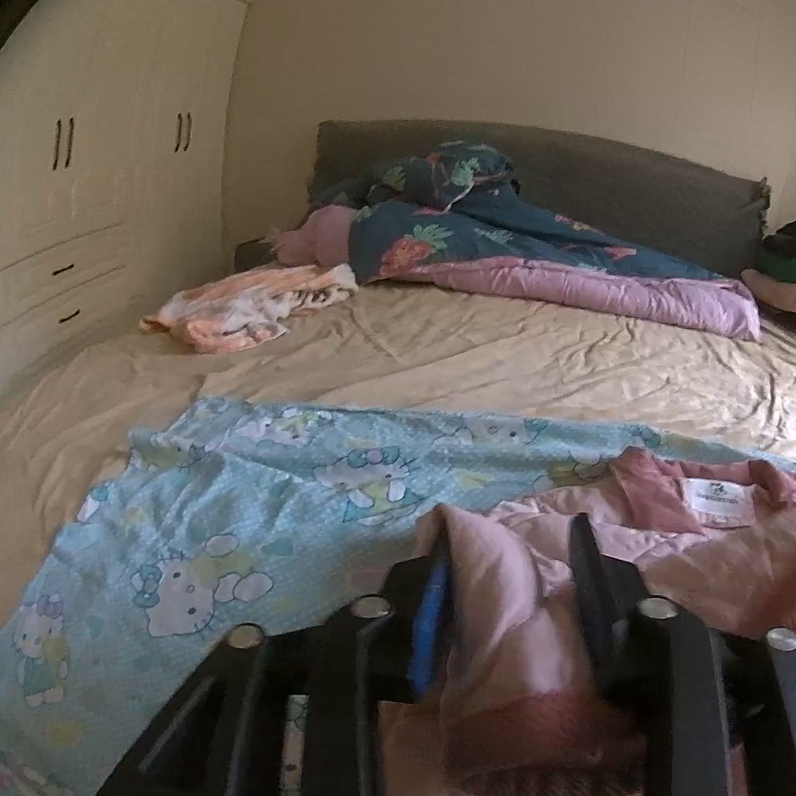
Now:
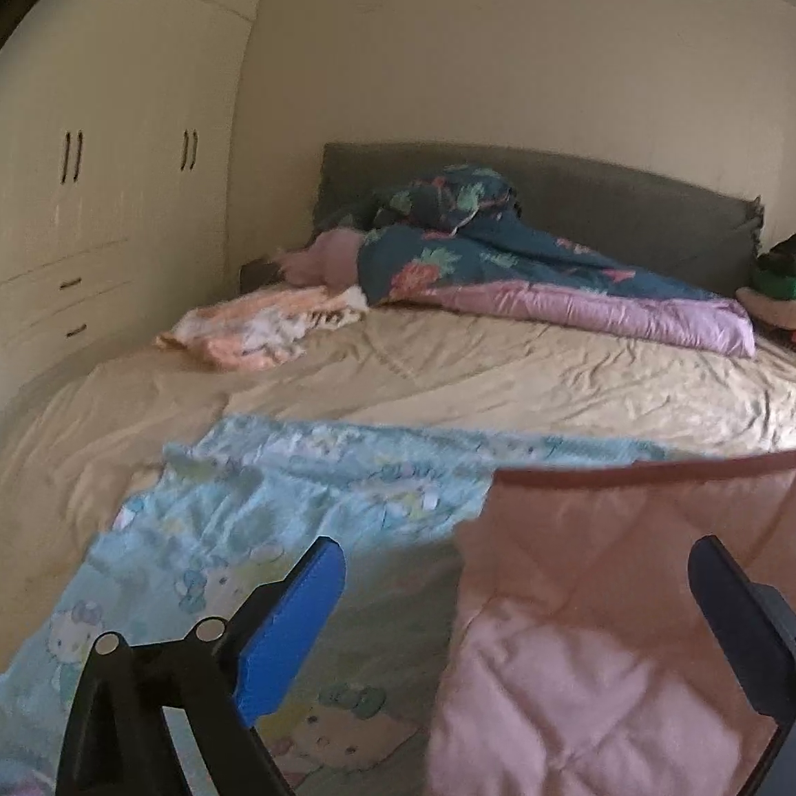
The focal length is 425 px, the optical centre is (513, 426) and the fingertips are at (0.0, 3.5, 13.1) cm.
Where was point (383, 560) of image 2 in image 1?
[342, 555]
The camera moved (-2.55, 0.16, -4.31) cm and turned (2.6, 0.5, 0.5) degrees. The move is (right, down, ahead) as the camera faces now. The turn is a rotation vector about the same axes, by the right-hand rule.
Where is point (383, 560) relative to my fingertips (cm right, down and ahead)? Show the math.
Match in image 1: (342, 555)
Lens distortion: too large to triangulate
Depth ≈ 34.4 cm
Right of the camera ≈ -11.3 cm
Down from the camera ≈ 11.7 cm
From the fingertips = (right, down, depth) - fingertips = (-11.3, 11.7, 34.4) - (0.0, 3.5, 13.1) = (-11.3, 8.2, 21.3) cm
Between the fingers? no
